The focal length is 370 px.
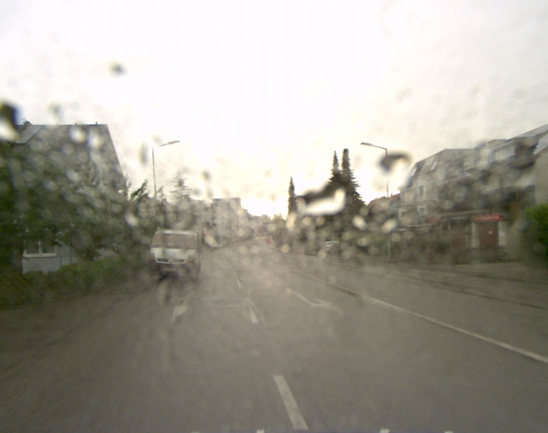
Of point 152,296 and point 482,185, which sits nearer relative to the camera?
point 152,296

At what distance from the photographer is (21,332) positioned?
261 inches

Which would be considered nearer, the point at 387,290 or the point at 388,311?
the point at 388,311

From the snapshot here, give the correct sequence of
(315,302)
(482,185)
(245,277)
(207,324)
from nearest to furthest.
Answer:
(207,324) < (315,302) < (245,277) < (482,185)

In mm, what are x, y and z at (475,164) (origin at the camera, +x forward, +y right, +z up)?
(38220, 20192, 5065)

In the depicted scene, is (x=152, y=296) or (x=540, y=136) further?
(x=540, y=136)

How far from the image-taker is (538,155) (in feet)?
87.4

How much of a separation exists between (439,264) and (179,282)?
15.5 metres

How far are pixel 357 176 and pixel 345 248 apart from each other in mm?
34100

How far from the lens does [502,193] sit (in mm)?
28050

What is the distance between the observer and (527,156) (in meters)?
30.9

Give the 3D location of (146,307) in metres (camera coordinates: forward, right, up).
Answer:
(9.48, -3.40, -2.44)

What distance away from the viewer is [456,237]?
30138 millimetres

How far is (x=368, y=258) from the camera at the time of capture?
104 ft

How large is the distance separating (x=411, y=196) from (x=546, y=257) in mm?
40169

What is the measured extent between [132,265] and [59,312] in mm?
8239

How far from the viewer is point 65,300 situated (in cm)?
976

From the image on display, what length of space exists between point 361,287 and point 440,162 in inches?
1458

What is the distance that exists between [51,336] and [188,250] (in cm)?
877

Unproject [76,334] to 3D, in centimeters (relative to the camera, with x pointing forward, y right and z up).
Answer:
(668, -375, -223)

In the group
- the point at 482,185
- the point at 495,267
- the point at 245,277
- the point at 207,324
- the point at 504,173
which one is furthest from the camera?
the point at 482,185

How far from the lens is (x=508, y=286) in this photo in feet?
40.9

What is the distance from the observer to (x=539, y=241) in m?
14.5
